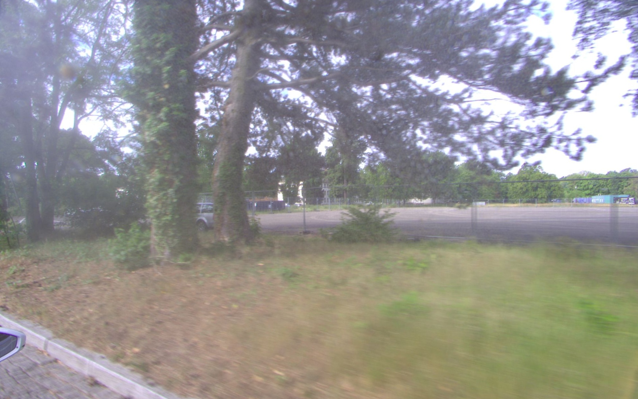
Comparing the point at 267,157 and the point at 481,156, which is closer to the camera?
the point at 481,156

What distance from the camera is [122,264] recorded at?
20.0 feet

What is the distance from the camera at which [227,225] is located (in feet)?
26.5

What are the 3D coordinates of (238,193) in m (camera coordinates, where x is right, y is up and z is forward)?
(-2.02, 0.13, 8.30)

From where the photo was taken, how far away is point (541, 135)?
7930 mm

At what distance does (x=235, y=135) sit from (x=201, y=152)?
7.14 ft

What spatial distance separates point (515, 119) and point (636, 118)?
207 cm

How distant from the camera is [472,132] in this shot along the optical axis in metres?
7.98

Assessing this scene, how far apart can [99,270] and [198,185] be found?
218 centimetres

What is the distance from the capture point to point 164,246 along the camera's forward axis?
5840 millimetres

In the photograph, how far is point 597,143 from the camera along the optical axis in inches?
284

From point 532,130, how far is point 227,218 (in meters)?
7.31

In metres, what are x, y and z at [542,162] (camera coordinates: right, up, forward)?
(5.45, 0.86, 8.11)

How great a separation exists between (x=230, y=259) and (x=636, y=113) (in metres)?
7.68

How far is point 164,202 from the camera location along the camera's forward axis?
5841 millimetres

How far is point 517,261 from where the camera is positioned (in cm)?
591

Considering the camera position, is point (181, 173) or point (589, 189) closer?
point (181, 173)

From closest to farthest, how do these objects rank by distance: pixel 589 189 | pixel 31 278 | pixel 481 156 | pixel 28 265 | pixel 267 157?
pixel 31 278, pixel 28 265, pixel 481 156, pixel 589 189, pixel 267 157

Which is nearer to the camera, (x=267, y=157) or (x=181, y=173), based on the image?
(x=181, y=173)

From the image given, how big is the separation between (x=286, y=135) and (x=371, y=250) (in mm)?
7204

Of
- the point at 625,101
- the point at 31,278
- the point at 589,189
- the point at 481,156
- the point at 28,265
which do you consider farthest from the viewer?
the point at 589,189

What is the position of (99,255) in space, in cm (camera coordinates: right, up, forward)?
(-470, -116, 707)

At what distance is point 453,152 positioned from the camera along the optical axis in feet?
29.4
